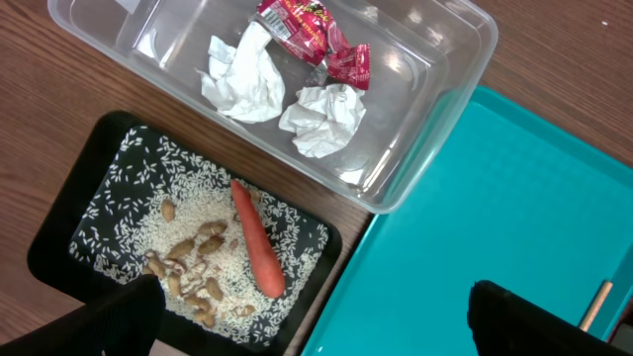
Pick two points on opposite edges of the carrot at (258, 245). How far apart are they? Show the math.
Actual span: about 12.6 cm
Opposite edges: (237, 181), (275, 296)
Span in pixels = sqrt((275 - 237)^2 + (296 - 181)^2) = 121 px
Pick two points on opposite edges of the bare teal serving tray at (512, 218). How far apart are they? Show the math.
Actual span: about 28.8 cm
Opposite edges: (386, 216), (604, 338)
Span in pixels = sqrt((604 - 386)^2 + (338 - 216)^2) = 250 px
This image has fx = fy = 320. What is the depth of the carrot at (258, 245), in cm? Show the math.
Distance = focal length * actual span / span in pixels = 320 * 12.6 / 121 = 33.3 cm
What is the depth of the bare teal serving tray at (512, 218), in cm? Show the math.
Distance = focal length * actual span / span in pixels = 320 * 28.8 / 250 = 36.9 cm
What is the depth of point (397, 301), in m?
0.366
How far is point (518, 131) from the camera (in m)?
0.364
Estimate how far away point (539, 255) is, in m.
0.371
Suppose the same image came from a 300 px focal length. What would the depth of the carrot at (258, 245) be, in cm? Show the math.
Distance = focal length * actual span / span in pixels = 300 * 12.6 / 121 = 31.2 cm
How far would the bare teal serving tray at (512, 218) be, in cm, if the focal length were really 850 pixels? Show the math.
Distance = focal length * actual span / span in pixels = 850 * 28.8 / 250 = 97.9 cm
